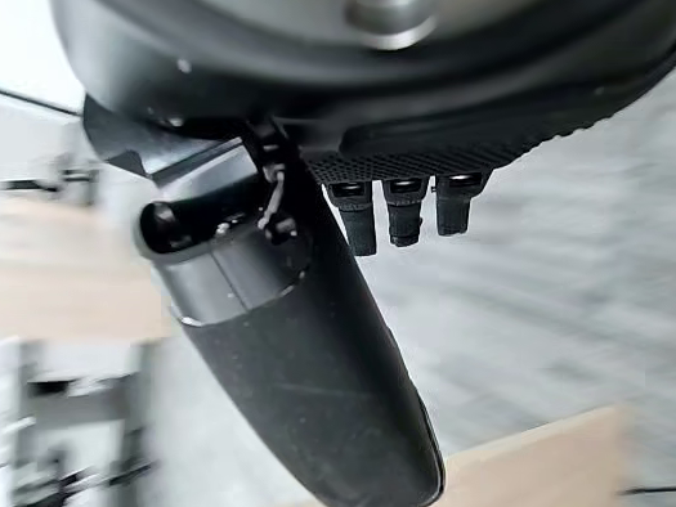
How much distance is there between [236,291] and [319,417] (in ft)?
0.102

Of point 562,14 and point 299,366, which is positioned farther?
point 299,366

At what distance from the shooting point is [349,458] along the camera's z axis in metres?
0.080

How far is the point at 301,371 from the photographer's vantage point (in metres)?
0.069

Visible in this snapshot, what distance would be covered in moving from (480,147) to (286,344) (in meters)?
0.048

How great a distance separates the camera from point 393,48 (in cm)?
5.0

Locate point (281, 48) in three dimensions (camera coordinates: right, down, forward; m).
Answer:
(-0.007, -0.025, 0.050)

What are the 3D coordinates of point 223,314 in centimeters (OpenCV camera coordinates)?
(-1.8, 1.0, 6.3)

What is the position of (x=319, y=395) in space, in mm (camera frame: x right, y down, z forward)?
(-3, 27, 71)

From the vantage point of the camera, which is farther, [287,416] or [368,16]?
[287,416]

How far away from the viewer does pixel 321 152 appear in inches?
2.68

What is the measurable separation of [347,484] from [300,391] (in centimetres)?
3.0

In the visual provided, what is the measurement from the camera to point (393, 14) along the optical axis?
4.7 cm

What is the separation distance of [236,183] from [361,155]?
0.079 ft

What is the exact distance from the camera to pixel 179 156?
6.0cm

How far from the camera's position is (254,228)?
0.192 feet

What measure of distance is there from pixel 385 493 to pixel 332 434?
2.5 centimetres

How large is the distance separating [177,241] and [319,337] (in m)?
0.028

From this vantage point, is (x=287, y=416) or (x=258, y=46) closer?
(x=258, y=46)

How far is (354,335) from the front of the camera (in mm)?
71

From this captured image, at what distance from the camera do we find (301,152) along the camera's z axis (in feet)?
0.218
